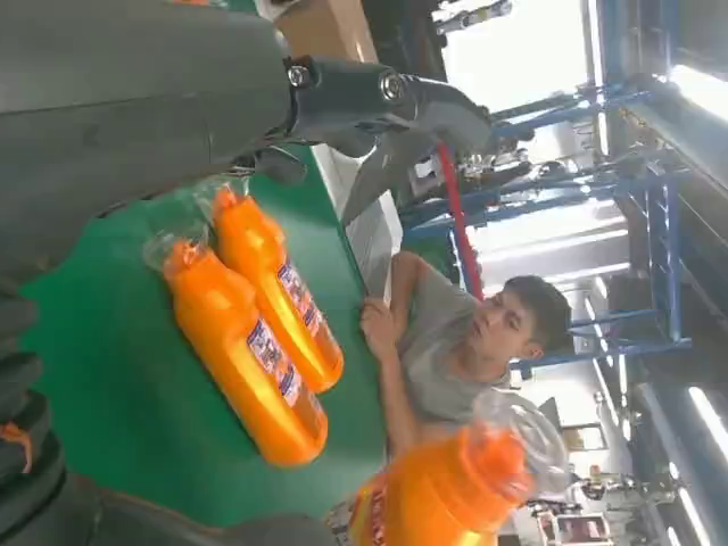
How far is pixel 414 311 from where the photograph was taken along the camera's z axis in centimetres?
113.0

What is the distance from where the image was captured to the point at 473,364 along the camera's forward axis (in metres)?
0.990

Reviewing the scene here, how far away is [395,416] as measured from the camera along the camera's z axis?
3.145 ft

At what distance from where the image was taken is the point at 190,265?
0.414 m

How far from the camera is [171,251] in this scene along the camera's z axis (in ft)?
1.349

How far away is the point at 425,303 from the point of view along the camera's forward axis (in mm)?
1123

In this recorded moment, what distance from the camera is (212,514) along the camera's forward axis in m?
0.418
